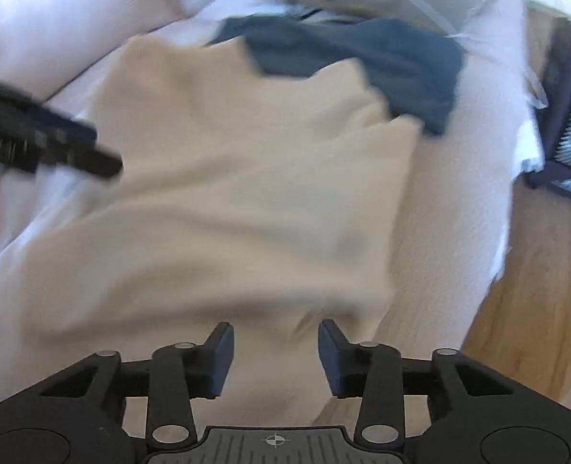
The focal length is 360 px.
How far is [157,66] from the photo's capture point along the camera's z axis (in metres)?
0.290

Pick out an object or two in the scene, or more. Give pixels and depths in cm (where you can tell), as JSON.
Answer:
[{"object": "bed", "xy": [482, 182], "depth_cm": 27.2}, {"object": "cream sweater", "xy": [228, 201]}]

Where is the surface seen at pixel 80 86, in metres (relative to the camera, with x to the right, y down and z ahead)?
(-0.316, -0.229, 0.455)

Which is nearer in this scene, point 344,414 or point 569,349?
point 344,414

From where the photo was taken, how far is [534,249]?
0.663 meters

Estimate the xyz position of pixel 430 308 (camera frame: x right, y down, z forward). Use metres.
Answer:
(0.097, 0.050, 0.220)

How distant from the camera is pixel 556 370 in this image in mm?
497

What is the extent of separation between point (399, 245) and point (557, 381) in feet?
1.869

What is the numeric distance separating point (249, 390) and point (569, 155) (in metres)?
0.875

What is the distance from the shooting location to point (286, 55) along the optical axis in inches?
13.82

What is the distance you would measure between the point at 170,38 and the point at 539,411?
25.36 inches

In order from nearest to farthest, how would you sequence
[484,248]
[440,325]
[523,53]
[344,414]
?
[344,414] < [440,325] < [484,248] < [523,53]

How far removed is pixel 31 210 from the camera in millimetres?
329

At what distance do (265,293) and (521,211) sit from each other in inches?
31.24

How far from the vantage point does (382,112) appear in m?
0.266

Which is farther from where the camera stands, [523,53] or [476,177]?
[523,53]

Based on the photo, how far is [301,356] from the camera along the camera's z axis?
0.190m

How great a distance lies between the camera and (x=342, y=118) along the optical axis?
0.276m
